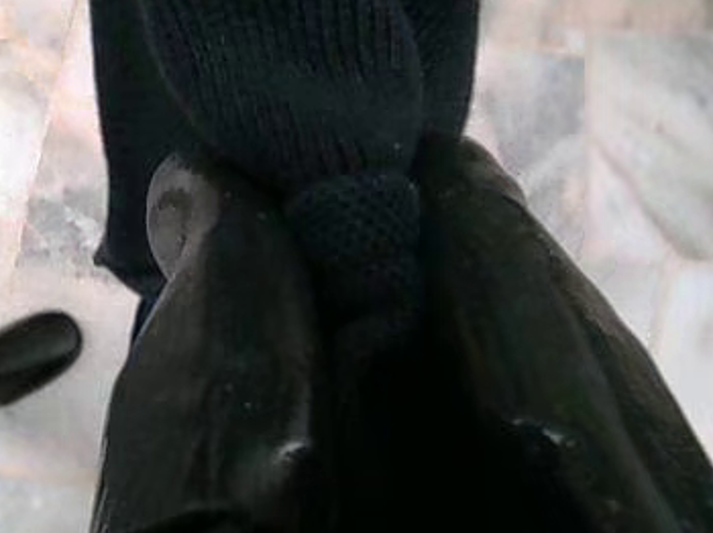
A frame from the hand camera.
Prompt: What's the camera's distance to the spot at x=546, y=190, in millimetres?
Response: 935

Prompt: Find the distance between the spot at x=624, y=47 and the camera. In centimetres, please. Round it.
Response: 102

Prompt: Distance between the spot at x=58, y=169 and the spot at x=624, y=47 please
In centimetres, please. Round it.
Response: 69

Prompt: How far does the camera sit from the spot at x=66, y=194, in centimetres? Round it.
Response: 84

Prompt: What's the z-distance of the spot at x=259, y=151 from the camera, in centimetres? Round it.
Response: 7

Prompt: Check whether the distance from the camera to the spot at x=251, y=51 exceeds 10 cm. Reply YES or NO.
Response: NO

